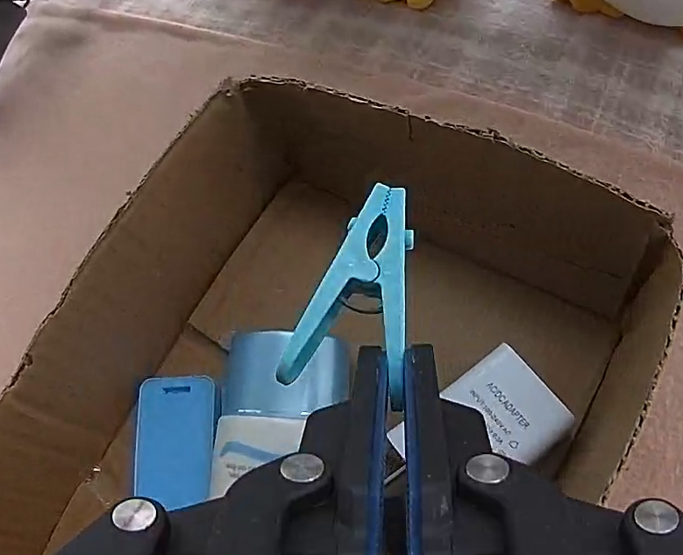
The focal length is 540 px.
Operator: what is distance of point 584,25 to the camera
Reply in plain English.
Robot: Seen from the camera, point 584,25 lies at a depth of 23.8 centimeters.
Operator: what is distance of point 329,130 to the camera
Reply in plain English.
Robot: Seen from the camera, point 329,130 lies at a depth of 18.8 centimeters.
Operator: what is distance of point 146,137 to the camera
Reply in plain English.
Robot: Seen from the camera, point 146,137 lies at a depth of 28.5 centimeters.
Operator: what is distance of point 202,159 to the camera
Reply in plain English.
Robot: Seen from the camera, point 202,159 lies at a depth of 19.4 centimeters.
